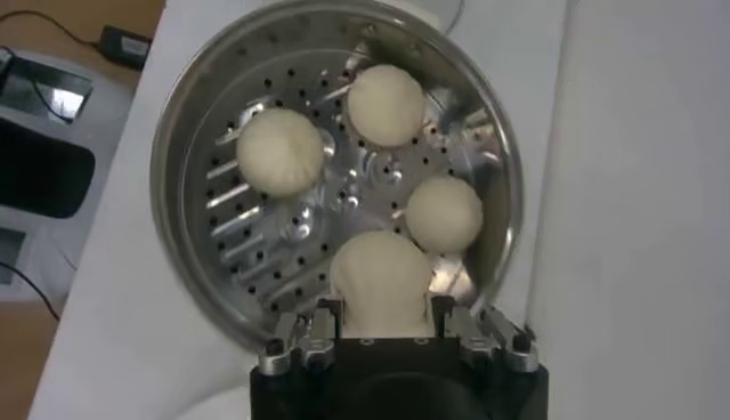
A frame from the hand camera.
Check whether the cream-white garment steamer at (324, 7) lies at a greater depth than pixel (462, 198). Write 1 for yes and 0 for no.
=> No cream-white garment steamer in view, so I can't say.
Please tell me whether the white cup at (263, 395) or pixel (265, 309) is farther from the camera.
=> I can't see the white cup here.
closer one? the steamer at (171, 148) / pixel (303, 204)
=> The steamer at (171, 148)
